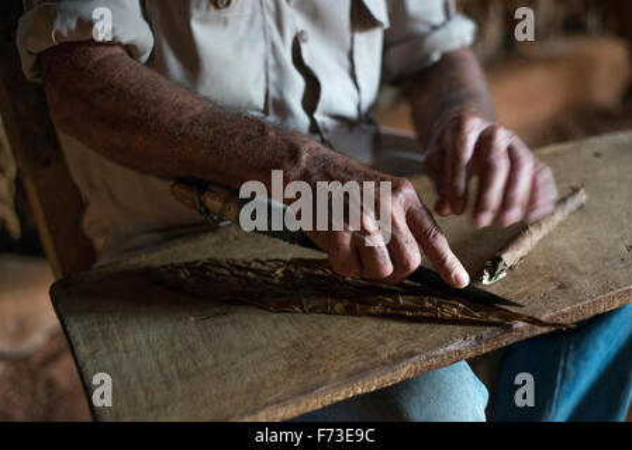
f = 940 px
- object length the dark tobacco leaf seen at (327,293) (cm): 35.2
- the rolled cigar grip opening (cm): 1.5
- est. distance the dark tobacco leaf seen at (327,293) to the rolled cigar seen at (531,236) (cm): 18.8
